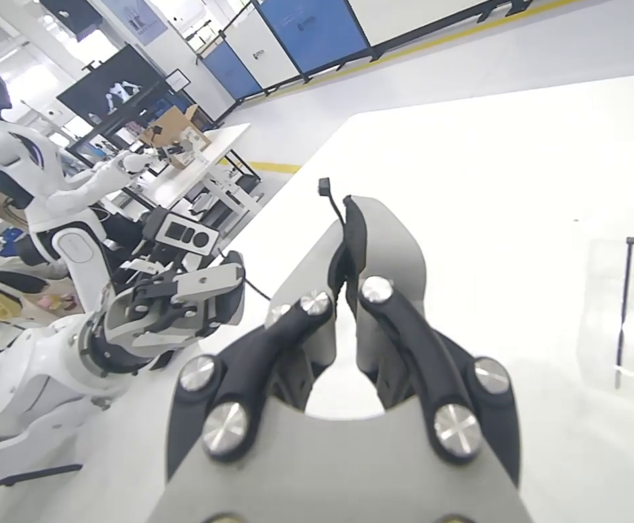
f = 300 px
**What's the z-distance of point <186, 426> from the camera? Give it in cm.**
7.3 cm.

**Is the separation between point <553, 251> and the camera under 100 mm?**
Nope.

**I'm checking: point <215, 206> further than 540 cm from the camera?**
Nope.

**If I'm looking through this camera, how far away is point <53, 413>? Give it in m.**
0.346 m.

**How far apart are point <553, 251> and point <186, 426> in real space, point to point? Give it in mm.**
302 mm.

